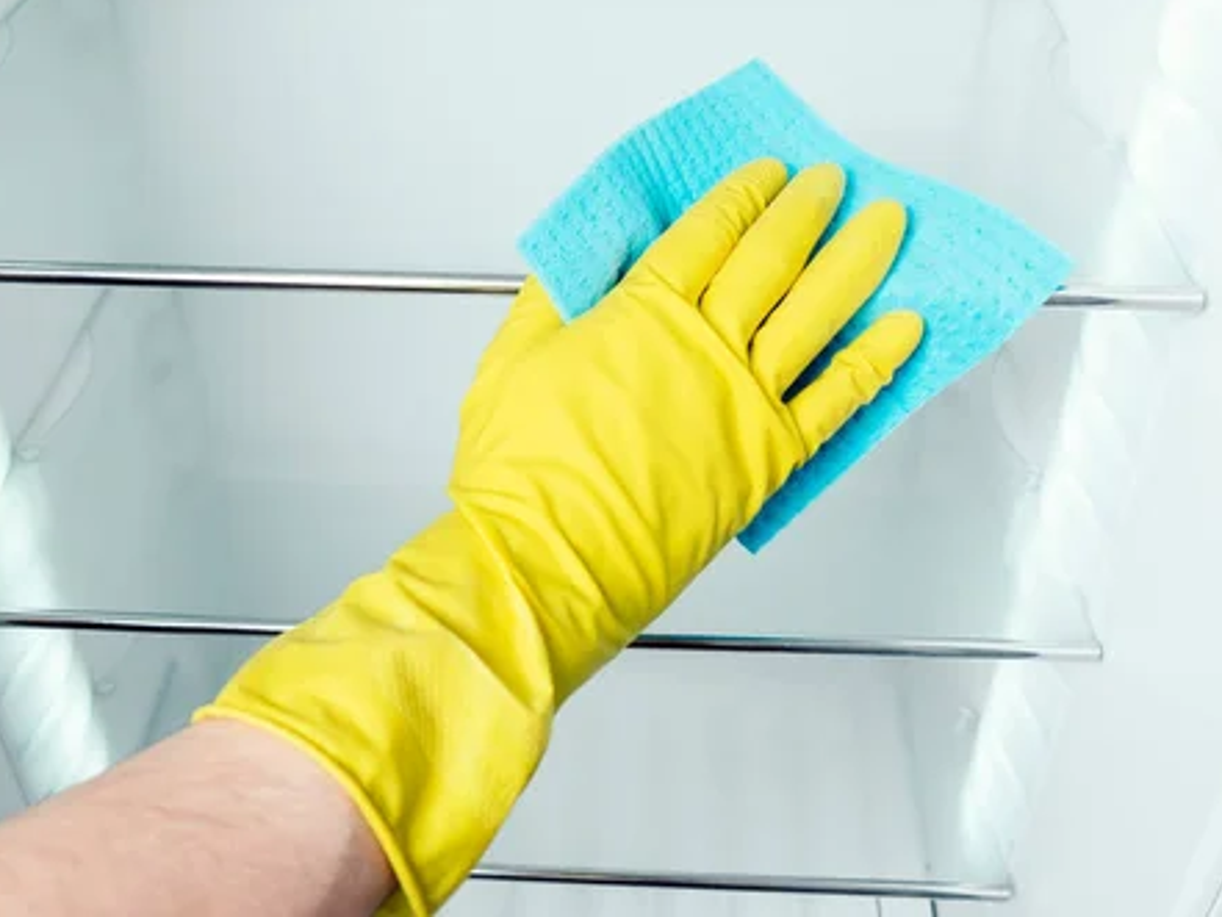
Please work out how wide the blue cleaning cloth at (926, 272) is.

Approximately 147 millimetres.

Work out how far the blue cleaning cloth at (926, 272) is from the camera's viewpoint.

Approximately 640 millimetres.

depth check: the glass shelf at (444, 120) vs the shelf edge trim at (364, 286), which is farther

The glass shelf.

